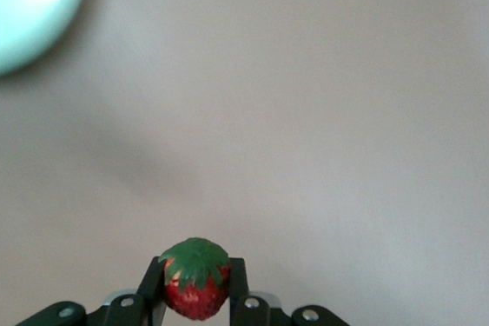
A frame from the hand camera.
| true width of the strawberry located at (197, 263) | 1 inch |
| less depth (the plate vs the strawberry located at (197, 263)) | the strawberry |
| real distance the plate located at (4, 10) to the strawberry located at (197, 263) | 11 inches |
